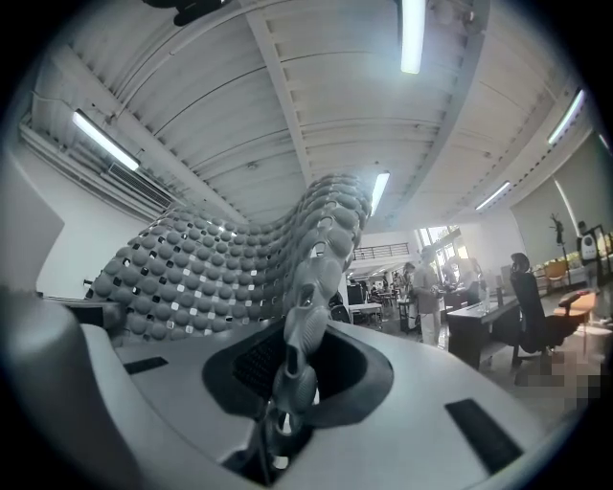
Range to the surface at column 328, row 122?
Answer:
~1240 mm
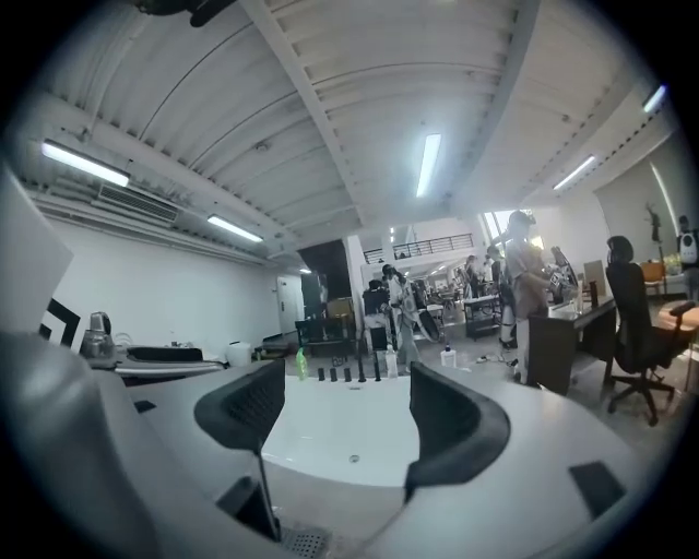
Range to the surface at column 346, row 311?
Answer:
~3622 mm
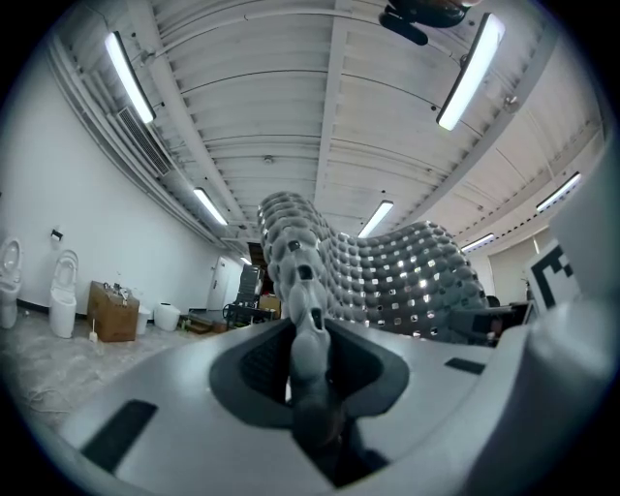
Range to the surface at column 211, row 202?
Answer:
~2125 mm
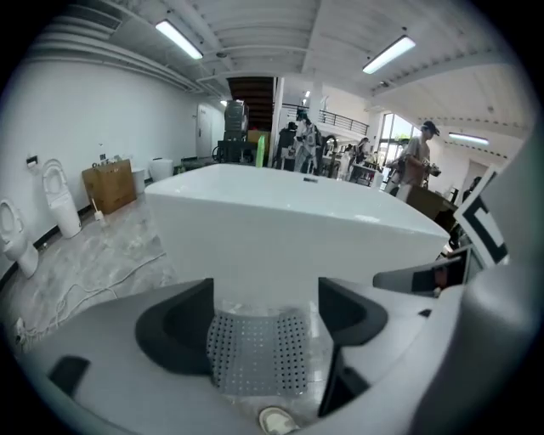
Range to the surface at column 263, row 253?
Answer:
~405 mm
